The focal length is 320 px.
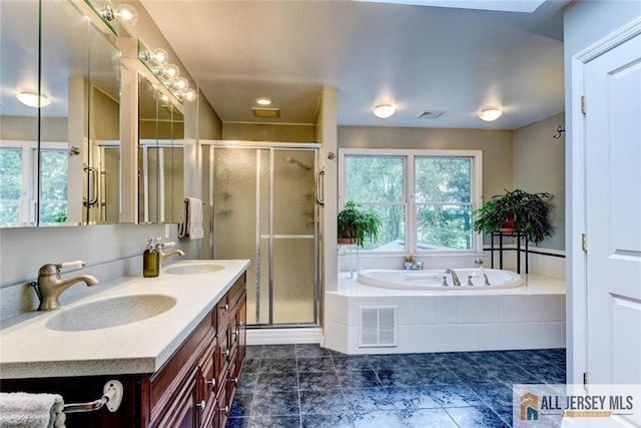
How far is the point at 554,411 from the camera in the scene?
2033 millimetres

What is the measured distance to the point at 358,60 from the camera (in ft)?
8.21

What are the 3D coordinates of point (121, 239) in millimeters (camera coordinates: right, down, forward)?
(-1042, 131, 1677)

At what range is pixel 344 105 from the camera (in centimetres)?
353

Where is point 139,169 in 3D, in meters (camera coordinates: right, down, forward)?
(-1.00, -0.24, 1.77)

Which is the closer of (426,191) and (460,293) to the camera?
(460,293)

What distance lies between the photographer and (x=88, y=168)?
1.32 meters

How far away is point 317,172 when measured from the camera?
10.3 ft

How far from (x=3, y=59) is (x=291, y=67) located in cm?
197

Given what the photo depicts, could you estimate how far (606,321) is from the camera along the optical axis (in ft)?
5.28

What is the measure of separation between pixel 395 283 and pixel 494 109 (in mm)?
2267

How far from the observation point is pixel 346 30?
2104 millimetres

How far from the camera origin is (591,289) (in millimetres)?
1690

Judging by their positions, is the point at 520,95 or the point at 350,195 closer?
the point at 520,95

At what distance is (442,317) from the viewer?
288cm

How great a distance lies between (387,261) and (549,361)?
6.48ft

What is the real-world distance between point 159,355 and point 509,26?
2562mm

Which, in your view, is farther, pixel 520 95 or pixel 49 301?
pixel 520 95

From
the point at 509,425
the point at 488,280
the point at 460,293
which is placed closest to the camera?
the point at 509,425

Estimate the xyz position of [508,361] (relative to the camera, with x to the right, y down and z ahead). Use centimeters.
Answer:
(159, 124, 270)

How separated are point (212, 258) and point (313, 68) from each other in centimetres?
197

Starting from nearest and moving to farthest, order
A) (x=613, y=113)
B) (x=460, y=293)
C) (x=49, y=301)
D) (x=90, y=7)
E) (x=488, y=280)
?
(x=49, y=301)
(x=90, y=7)
(x=613, y=113)
(x=460, y=293)
(x=488, y=280)

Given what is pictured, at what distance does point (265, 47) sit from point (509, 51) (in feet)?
5.89
